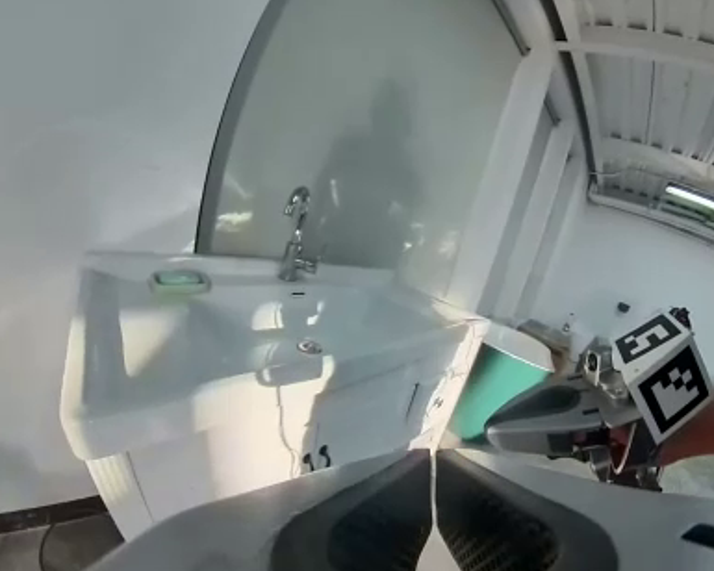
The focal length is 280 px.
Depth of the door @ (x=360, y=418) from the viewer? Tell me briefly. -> Maybe 53.6 centimetres.
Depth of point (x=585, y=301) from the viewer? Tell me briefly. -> Maybe 328.3 centimetres.
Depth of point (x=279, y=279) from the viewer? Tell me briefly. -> Maybe 79.1 centimetres.
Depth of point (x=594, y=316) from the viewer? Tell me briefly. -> Maybe 317.9 centimetres.
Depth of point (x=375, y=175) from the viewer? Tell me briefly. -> Maybe 110.7 centimetres.
